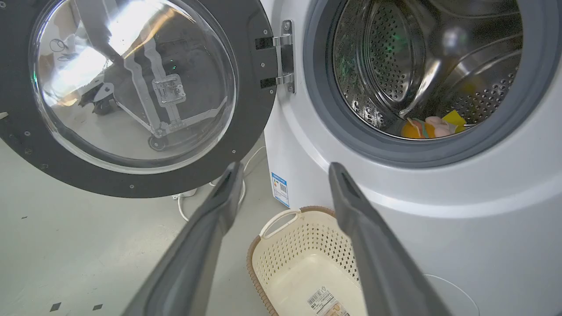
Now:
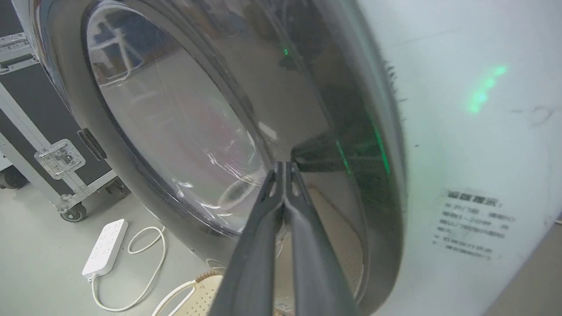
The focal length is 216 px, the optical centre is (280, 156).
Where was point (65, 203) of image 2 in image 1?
[161, 130]
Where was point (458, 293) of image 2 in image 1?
out of view
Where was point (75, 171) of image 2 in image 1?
[176, 104]
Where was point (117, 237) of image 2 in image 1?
hidden
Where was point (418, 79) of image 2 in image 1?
out of view
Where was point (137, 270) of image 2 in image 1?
hidden
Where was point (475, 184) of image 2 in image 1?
out of view
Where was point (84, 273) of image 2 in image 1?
hidden
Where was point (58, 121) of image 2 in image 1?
hidden
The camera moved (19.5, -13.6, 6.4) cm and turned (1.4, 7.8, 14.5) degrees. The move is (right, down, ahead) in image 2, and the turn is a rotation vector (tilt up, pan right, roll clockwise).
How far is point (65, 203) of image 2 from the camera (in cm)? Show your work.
Match in image 1: (161, 130)
Lens distortion: too large to triangulate
Depth ≈ 84.9 cm
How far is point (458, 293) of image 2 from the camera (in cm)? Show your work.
Match in image 1: out of view, so can't triangulate
Depth ≈ 14.2 cm
